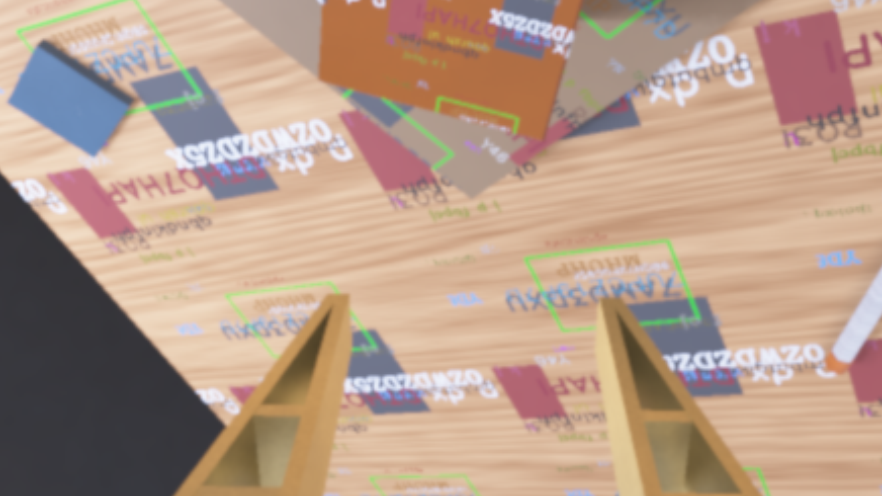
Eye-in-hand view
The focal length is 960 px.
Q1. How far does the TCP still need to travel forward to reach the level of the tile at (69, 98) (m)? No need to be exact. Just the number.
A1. 0.30

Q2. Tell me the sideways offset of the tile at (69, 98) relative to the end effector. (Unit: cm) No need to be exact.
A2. left by 19

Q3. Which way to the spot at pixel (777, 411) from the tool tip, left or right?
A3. right

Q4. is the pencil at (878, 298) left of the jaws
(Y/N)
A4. N

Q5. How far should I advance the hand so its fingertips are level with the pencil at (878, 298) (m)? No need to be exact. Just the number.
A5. 0.24

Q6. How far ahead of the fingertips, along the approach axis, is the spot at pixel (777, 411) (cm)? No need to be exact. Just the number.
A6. 29

